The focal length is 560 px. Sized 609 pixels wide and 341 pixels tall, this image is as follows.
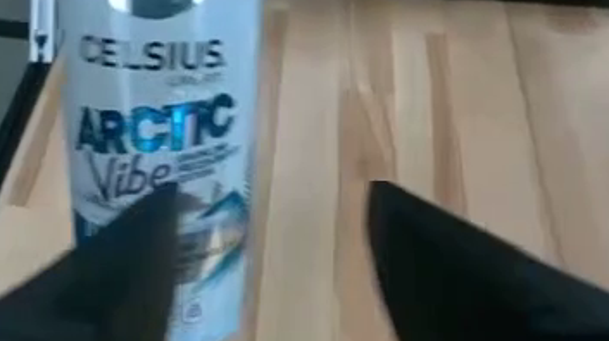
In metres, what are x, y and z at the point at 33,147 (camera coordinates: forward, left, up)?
(0.390, 0.198, 0.016)

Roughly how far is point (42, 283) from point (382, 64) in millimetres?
415

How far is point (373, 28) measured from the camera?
1.565ft

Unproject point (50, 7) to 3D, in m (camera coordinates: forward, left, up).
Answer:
(0.422, 0.204, 0.131)

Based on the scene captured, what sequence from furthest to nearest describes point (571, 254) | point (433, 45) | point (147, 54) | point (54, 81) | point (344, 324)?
point (433, 45) → point (54, 81) → point (571, 254) → point (344, 324) → point (147, 54)

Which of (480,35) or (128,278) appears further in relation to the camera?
(480,35)

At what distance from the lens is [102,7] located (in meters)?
0.131

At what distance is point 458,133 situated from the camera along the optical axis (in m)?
0.427

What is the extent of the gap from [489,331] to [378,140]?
1.151 feet

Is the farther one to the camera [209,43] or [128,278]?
[209,43]

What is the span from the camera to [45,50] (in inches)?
16.89

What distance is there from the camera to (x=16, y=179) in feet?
1.235

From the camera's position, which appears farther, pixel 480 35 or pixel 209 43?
pixel 480 35

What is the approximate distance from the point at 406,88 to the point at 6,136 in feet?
1.004

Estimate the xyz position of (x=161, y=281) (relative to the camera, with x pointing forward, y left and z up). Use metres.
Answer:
(0.087, 0.022, -0.017)

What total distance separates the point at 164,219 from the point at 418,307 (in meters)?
0.041

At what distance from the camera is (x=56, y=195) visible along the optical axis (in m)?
0.373

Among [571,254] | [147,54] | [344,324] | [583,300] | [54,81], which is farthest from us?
[54,81]

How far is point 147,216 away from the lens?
87mm

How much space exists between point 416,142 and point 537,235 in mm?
98

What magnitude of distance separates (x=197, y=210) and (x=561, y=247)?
0.298 m

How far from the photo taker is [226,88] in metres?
0.149

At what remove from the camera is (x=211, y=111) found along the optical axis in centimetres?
15.0
